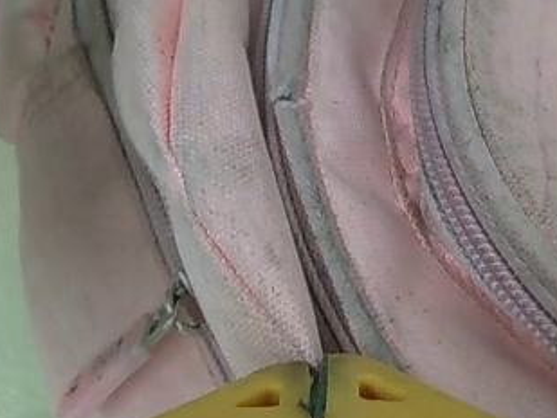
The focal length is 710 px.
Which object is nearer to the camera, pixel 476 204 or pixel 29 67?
pixel 476 204

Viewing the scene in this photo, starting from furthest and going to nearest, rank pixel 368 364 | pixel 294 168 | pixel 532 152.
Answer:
pixel 532 152
pixel 294 168
pixel 368 364

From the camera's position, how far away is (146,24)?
0.121 meters

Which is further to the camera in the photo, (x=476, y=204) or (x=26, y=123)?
(x=26, y=123)

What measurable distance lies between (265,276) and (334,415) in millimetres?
26

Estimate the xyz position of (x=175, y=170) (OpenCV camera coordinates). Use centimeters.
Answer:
(-1.5, -0.6, 10.7)

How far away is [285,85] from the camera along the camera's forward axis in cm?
11.9

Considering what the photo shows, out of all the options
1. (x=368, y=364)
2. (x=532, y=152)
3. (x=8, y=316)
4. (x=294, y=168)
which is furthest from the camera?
(x=8, y=316)

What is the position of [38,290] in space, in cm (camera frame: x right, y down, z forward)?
(-5.1, 1.7, 15.8)

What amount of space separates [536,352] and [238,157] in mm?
60

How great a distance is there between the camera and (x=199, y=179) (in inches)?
4.15

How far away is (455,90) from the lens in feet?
0.422

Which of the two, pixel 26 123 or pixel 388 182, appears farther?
pixel 26 123

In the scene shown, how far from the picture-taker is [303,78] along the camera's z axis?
0.395ft

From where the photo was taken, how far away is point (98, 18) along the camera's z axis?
14.5 centimetres

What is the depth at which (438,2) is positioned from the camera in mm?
140

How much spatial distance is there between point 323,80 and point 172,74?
0.026 m

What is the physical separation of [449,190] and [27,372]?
0.419 ft

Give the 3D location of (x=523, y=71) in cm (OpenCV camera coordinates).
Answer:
(5.6, -3.1, 15.7)

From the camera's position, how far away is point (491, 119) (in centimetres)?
14.5

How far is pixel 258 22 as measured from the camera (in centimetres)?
12.8

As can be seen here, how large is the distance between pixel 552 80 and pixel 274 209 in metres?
0.091

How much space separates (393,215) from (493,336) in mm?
26
